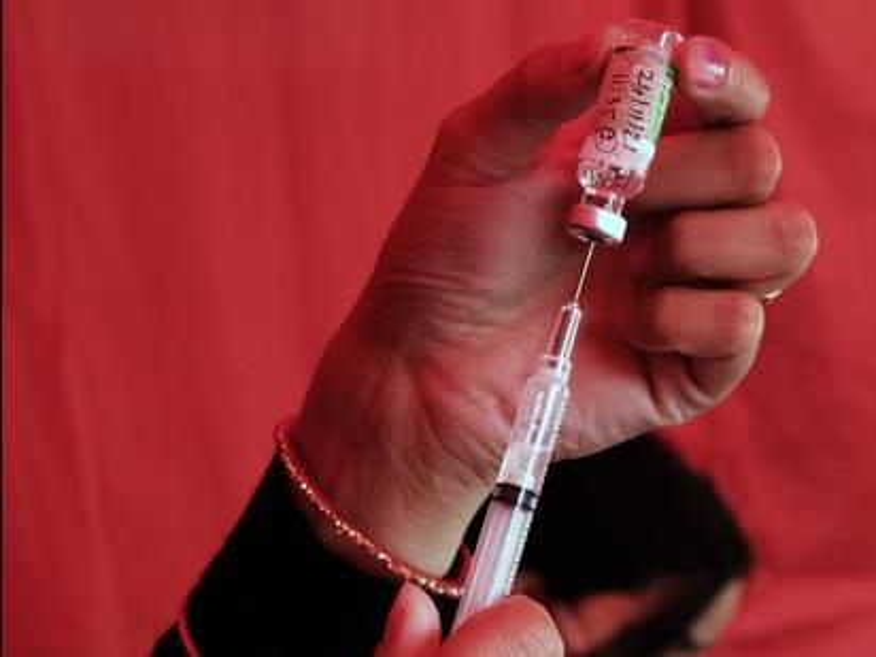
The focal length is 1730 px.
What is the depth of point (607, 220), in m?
0.355
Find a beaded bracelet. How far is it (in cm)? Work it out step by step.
Pixel: (354, 532)
Endpoints: (277, 456), (460, 596)
Size in the image = sqrt((460 - 277)^2 + (596 - 456)^2) = 230 px
Real size ≈ 5.5 cm
Distance from the camera = focal length * real size / size in the image = 1730 * 5.5 / 230 = 41.4 cm
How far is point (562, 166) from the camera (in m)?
0.396
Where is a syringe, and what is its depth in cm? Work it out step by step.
Pixel: (524, 466)
Endpoints: (460, 624), (592, 245)
Size in the image = sqrt((592 - 460)^2 + (624 - 245)^2) = 401 px
Real size ≈ 8.5 cm
Distance from the camera = focal length * real size / size in the image = 1730 * 8.5 / 401 = 36.7 cm
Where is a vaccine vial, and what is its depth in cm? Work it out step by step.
Pixel: (624, 130)
Endpoints: (592, 241), (653, 24)
Size in the image = sqrt((653 - 592)^2 + (241 - 24)^2) = 225 px
Real size ≈ 4.6 cm
Distance from the camera = focal length * real size / size in the image = 1730 * 4.6 / 225 = 35.4 cm
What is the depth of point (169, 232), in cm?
55.5
